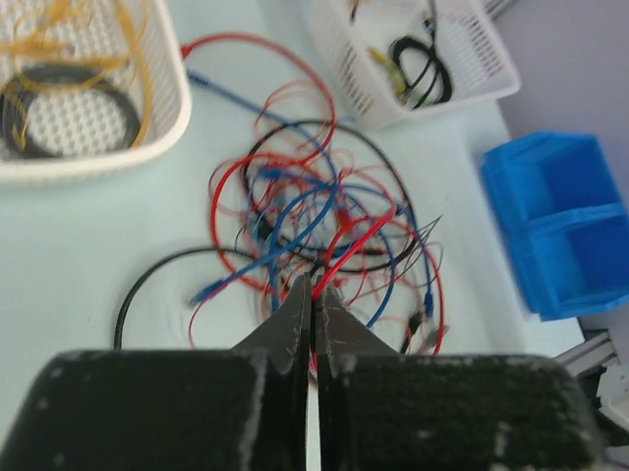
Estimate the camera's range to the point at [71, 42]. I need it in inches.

16.0

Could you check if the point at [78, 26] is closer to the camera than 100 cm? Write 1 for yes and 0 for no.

1

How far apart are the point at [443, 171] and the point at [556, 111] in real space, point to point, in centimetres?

34.9

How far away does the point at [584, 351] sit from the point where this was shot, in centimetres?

70.6

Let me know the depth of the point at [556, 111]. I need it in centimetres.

79.4

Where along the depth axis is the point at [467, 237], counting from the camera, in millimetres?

636

